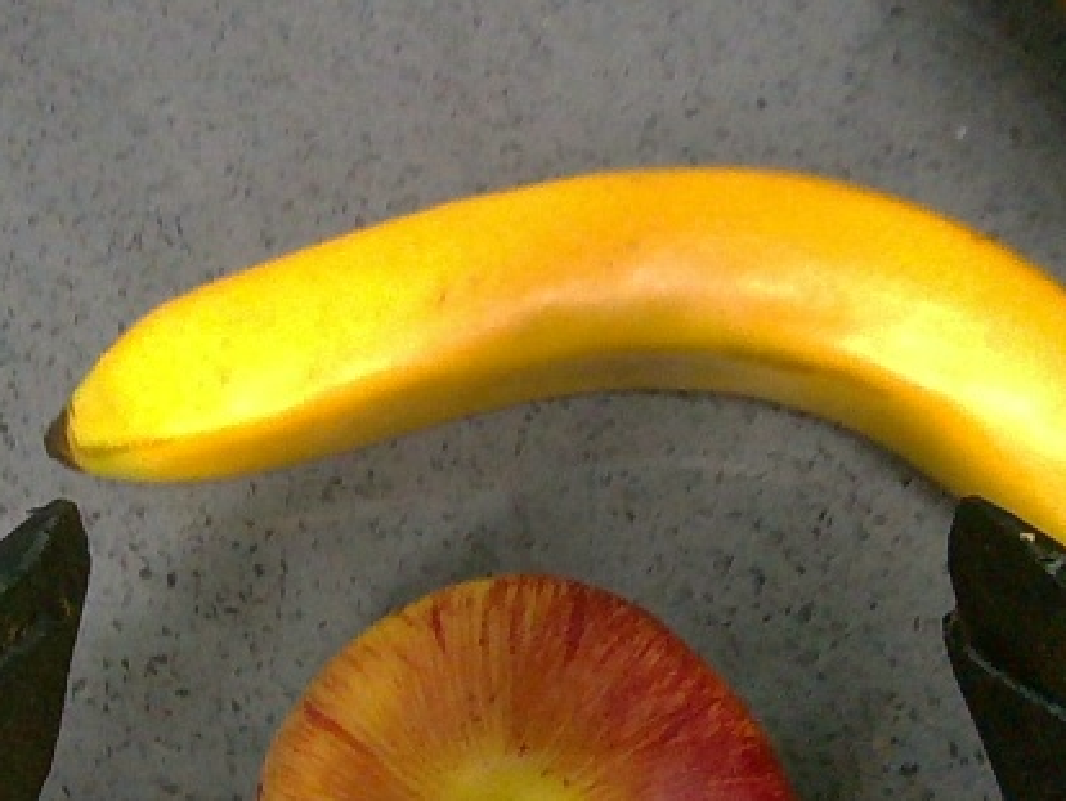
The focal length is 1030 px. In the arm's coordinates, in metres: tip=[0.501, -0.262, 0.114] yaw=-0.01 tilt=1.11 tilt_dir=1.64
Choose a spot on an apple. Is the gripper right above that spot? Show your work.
Apple: at (523, 753)
Going straight down, the gripper lands at: (507, 586)
Offset right in the picture ≈ 0.001 m
Offset up in the picture ≈ -0.018 m
Picture right, in the arm's axes = (cos(yaw), sin(yaw)) = (cos(-0.01), sin(-0.01)) = (1.000, -0.010)
Picture up, in the arm's axes = (-sin(yaw), cos(yaw)) = (0.010, 1.000)
Move = offset right × picture right + offset up × picture up = 0.001 × (1.000, -0.010) + (-0.018) × (0.010, 1.000) = (0.001, -0.018) m
Target = tip + move = (0.501, -0.262) + (0.001, -0.018) = (0.502, -0.280) m
Distance to move = √(0.001² + (-0.018)²) = 0.018 m
Lined up (within 0.02 m)? 0.018 < 0.02, so yes
